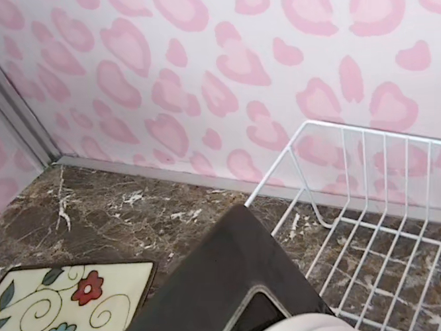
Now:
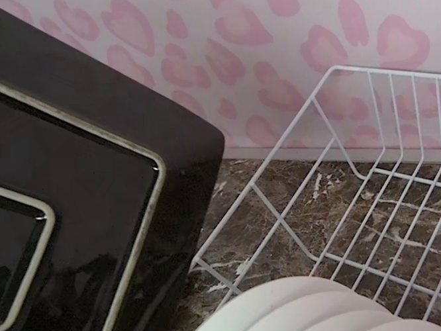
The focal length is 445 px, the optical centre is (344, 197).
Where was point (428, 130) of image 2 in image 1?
[405, 187]
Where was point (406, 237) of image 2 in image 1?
[375, 286]
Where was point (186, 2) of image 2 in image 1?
[192, 34]
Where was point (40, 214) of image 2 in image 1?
moved
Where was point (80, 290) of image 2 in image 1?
moved
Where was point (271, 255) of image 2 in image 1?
hidden
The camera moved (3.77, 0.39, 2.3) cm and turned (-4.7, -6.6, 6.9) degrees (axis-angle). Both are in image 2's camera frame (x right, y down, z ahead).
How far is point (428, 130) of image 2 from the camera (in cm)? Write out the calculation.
In image 1: (405, 187)
Lens distortion: small
With the camera's turn undone = (405, 187) rotated by (4.7, 6.6, -6.9) degrees = (455, 139)
Shift in x = 455 - 428 = 27 px
Pixels from centre = 455 - 344 = 111 px
Depth = (focal length × move right - pixels from centre × move ahead) / shift = (445 × 3.77 - 111 × 2.3) / 27 = (1677.65 - 255.3) / 27 = 1422.35 / 27 = 52.7 cm
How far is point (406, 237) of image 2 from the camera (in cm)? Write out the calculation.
In image 1: (375, 286)
Lens distortion: small, but non-square pixels can throw off triangulation
Estimated depth ≈ 46.8 cm
